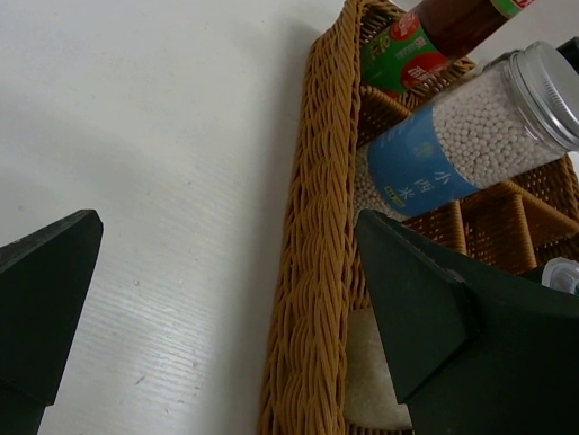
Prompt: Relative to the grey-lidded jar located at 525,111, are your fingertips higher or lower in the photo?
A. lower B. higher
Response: A

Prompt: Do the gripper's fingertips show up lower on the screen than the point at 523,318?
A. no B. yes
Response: A

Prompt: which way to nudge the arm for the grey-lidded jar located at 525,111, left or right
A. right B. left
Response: A

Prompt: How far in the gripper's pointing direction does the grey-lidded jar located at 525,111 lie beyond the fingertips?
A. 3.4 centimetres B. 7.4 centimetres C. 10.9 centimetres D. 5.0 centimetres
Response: B

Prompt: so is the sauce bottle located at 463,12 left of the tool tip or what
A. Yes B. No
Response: B

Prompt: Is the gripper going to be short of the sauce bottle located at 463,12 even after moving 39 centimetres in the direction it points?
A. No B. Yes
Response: A

